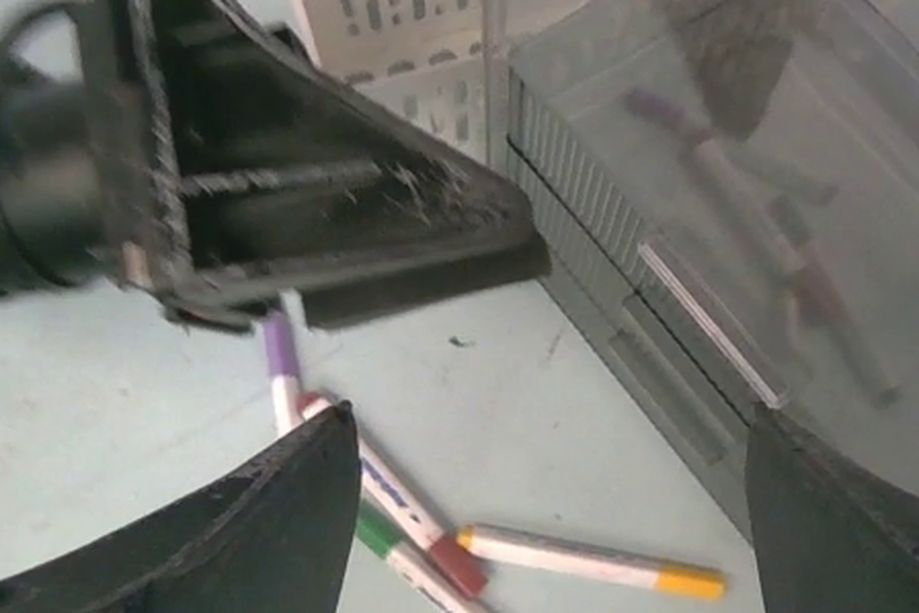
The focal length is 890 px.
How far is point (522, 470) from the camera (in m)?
0.42
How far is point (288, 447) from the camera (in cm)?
12.1
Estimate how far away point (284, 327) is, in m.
0.43
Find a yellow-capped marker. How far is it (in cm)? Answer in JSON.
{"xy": [497, 544], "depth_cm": 40.1}
